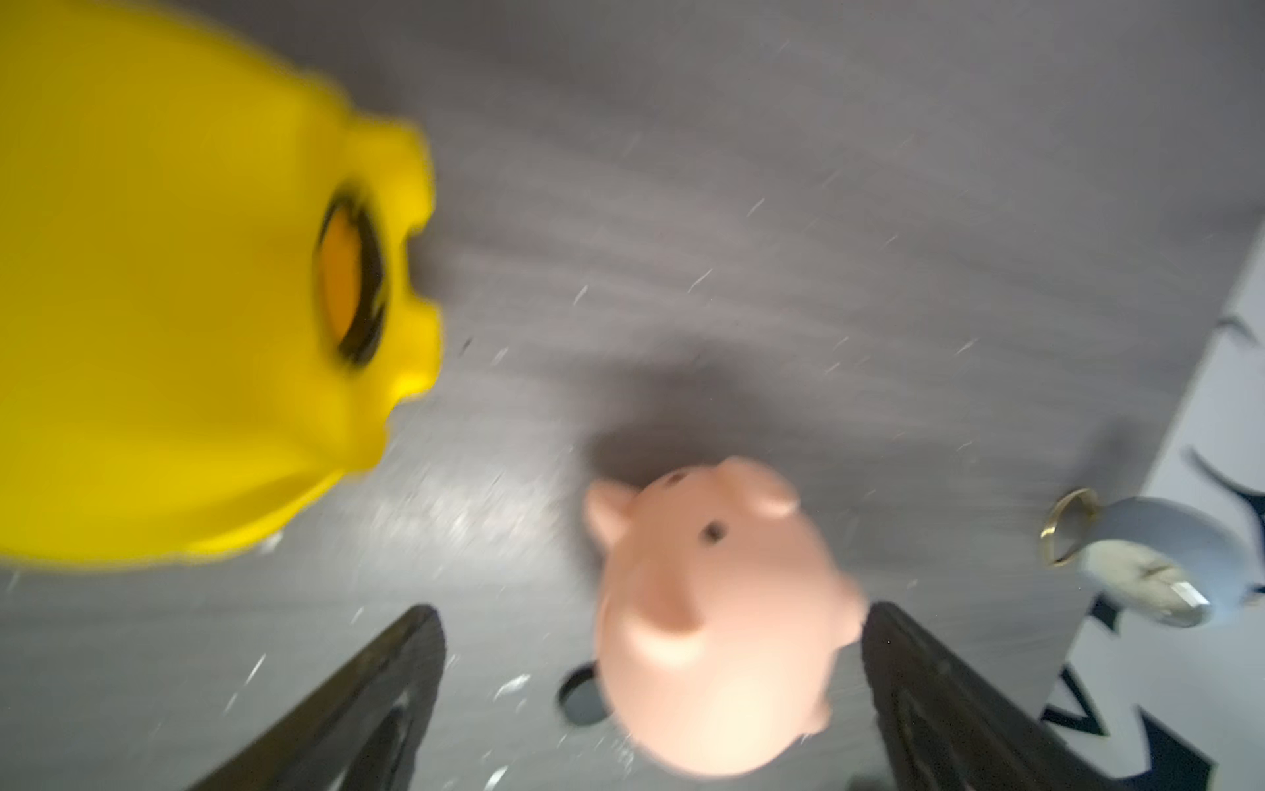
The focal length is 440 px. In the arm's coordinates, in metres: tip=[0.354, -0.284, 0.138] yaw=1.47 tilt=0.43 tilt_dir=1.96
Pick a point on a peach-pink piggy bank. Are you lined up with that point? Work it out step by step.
Peach-pink piggy bank: pixel (731, 608)
Where the gripper would land: (546, 427)
Offset right in the image ≈ 0.046 m
Offset up in the image ≈ -0.038 m
Image right, in the arm's axes = (cos(yaw), sin(yaw)) = (cos(1.47), sin(1.47)) = (0.101, 0.995)
Image up, in the arm's axes = (-sin(yaw), cos(yaw)) = (-0.995, 0.101)
Move = offset right × image right + offset up × image up = 0.046 × (0.101, 0.995) + (-0.038) × (-0.995, 0.101) = (0.042, 0.042) m
Goal = tip + move = (0.354, -0.284) + (0.042, 0.042) = (0.396, -0.242) m
Distance to move = √(0.042² + 0.042²) = 0.059 m
Lined up (within 0.02 m)? 0.059 ≥ 0.02, so no
